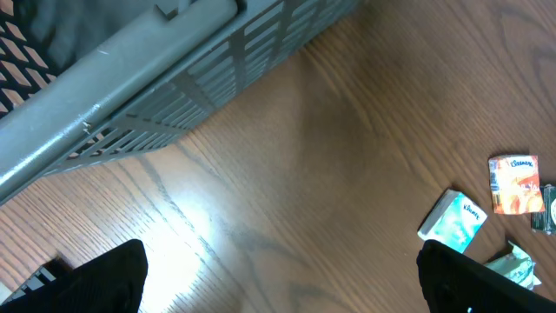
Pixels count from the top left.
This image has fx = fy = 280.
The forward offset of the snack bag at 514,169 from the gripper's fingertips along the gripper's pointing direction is 0.241 m.
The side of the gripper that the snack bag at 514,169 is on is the right.
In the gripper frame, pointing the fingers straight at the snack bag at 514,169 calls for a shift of 0.297 m right and 0.097 m down.
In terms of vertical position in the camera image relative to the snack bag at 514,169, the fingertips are further down.
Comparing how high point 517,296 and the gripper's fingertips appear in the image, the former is lower.
